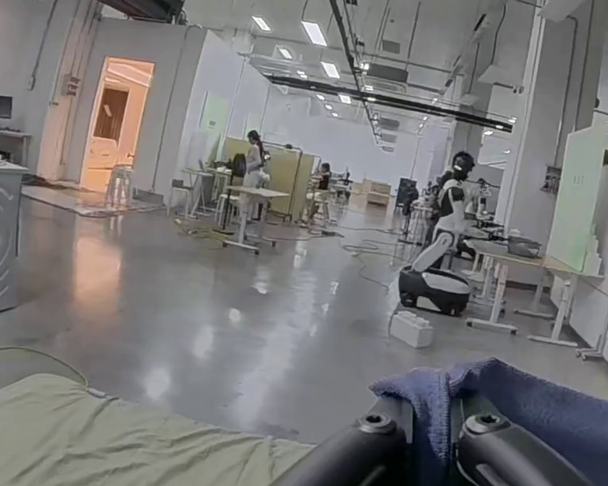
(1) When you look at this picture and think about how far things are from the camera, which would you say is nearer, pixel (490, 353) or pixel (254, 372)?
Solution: pixel (254, 372)
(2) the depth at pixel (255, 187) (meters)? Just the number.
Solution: 6.27
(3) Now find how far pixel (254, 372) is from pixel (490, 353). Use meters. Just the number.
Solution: 1.90
